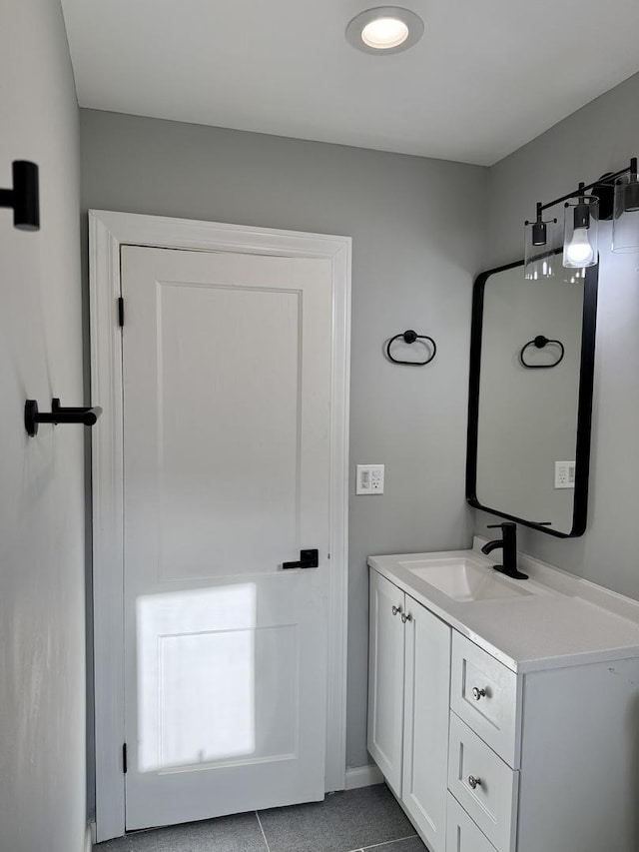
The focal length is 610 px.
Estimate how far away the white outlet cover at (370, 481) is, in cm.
239.6
